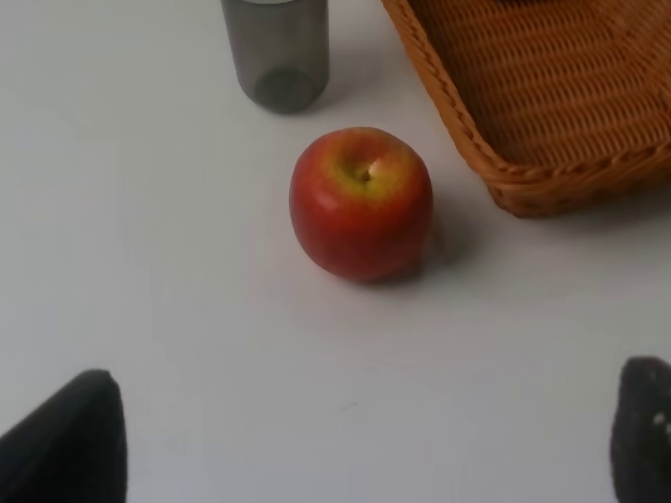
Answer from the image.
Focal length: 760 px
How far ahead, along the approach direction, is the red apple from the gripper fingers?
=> 24.4 centimetres
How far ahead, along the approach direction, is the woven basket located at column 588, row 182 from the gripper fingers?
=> 26.2 centimetres
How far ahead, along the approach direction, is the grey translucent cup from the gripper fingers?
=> 34.7 centimetres
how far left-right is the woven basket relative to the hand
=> Right: 12.3 centimetres
